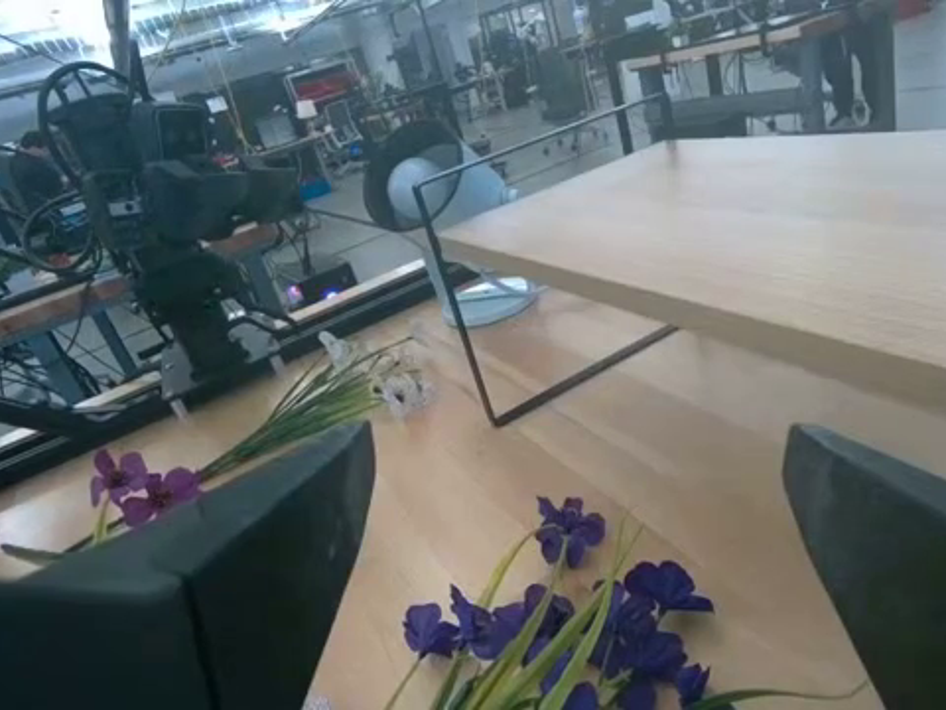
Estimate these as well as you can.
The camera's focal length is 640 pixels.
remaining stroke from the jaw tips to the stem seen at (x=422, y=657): 126 millimetres.
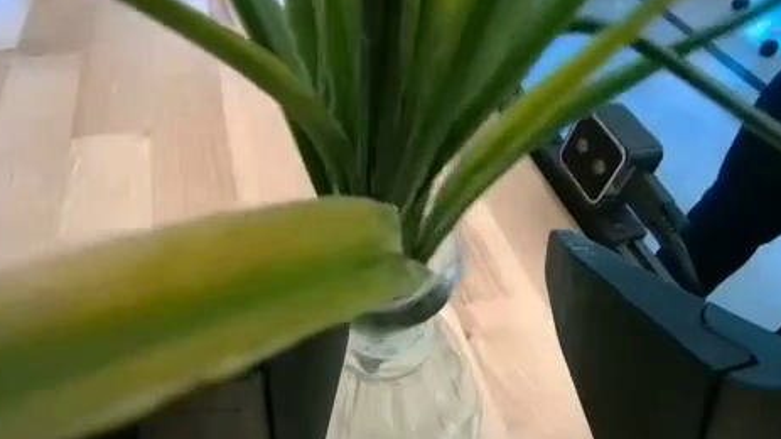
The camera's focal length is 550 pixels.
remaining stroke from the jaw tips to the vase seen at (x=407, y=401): 77 millimetres.
